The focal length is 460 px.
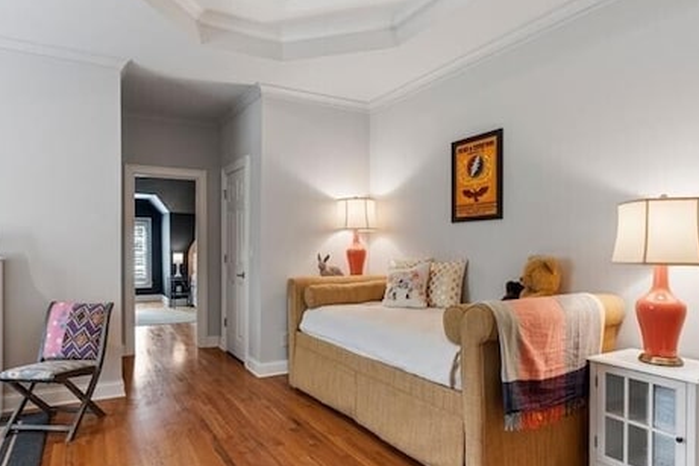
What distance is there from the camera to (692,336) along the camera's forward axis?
7.44 ft

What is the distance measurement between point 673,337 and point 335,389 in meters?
1.95

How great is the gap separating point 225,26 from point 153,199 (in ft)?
23.5

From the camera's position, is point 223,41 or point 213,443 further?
point 223,41

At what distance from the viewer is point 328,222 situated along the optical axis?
14.5 ft

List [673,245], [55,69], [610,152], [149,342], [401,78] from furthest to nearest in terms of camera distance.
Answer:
[149,342], [401,78], [55,69], [610,152], [673,245]

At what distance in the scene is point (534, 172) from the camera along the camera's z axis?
3.04 metres

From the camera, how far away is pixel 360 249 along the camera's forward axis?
14.4 ft

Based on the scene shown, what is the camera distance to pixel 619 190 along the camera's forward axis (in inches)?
101

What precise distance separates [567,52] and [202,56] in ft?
8.21

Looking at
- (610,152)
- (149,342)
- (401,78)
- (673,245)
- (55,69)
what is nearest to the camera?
(673,245)

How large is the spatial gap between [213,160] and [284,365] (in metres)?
2.51

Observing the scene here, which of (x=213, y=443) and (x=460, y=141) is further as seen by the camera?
(x=460, y=141)

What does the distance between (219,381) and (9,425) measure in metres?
1.50

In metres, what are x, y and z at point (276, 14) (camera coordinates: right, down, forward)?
(-0.51, -1.53, 3.24)

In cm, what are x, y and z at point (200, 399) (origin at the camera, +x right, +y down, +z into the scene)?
(-111, 124, 341)

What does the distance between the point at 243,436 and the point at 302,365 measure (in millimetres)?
867

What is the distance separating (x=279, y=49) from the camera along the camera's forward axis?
354 cm

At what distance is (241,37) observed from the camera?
3386 mm

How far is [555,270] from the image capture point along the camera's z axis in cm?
279

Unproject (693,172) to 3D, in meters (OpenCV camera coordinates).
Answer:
(1.64, -0.29, 2.28)

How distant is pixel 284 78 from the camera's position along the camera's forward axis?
387cm

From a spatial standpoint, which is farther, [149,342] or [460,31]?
[149,342]
